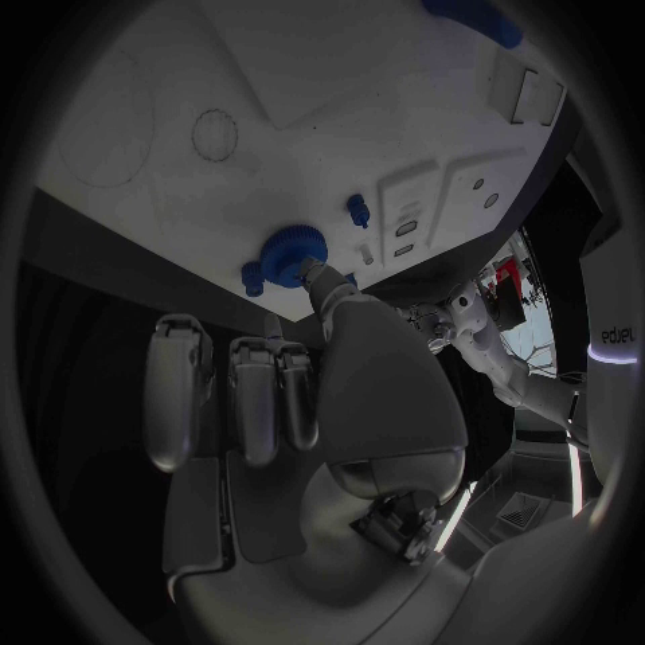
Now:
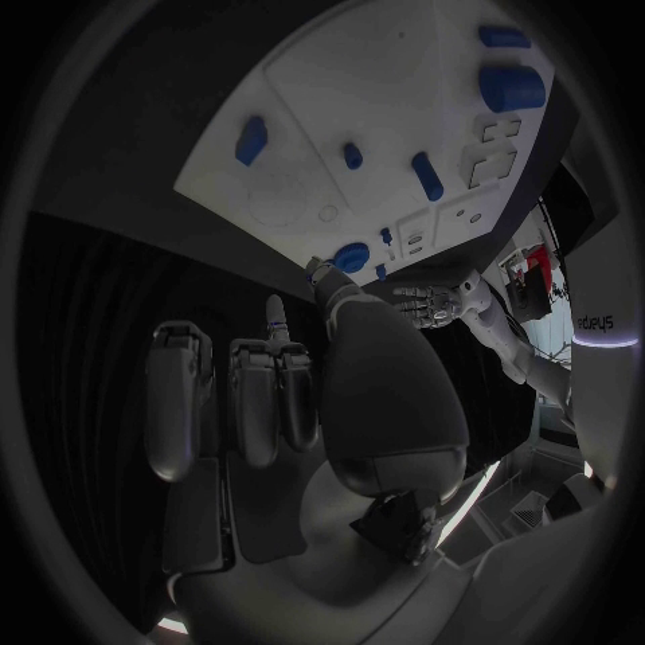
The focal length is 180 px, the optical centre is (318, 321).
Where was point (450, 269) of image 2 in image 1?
[436, 283]
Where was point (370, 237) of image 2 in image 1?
[327, 214]
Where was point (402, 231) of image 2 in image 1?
[387, 205]
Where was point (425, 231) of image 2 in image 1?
[423, 212]
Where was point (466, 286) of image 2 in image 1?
[462, 302]
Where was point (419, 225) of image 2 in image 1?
[418, 195]
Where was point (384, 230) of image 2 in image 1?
[356, 199]
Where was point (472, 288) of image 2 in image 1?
[469, 304]
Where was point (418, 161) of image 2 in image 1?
out of view
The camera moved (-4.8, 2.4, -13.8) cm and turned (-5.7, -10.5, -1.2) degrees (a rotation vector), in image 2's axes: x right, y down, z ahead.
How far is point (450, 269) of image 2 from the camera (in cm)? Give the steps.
Match in image 1: (436, 283)
Lens distortion: too large to triangulate
Depth by eye ≈ 44.6 cm
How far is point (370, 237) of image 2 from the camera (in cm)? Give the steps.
Match in image 1: (327, 214)
Lens distortion: too large to triangulate
Depth by eye ≈ 25.9 cm
